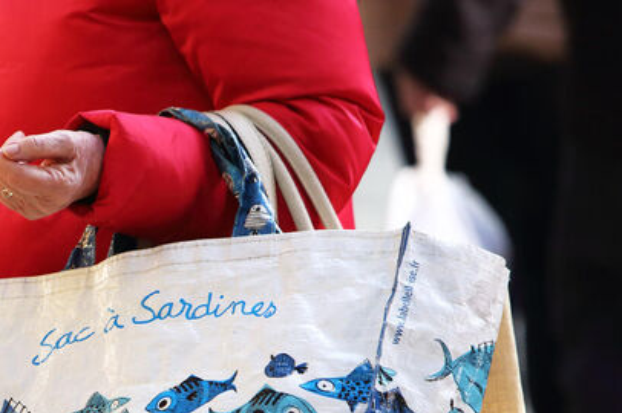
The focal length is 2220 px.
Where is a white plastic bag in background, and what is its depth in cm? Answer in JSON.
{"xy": [441, 195], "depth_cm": 296.8}
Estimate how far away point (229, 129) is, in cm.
163.0
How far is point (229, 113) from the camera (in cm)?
164.8
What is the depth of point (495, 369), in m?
1.665
